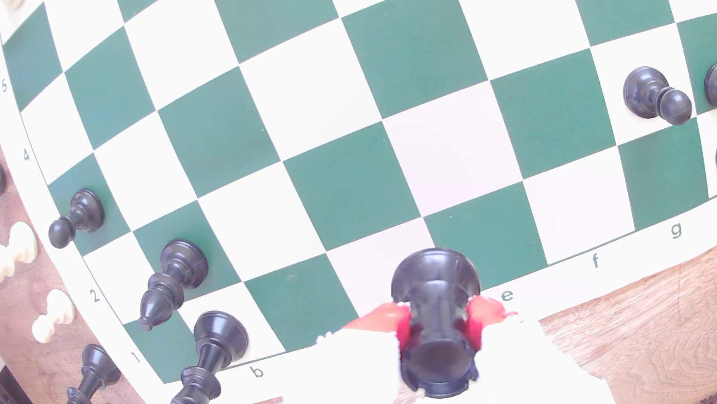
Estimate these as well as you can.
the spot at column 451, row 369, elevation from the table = 9.3 centimetres
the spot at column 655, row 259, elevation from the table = 0.0 centimetres
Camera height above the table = 17.1 centimetres
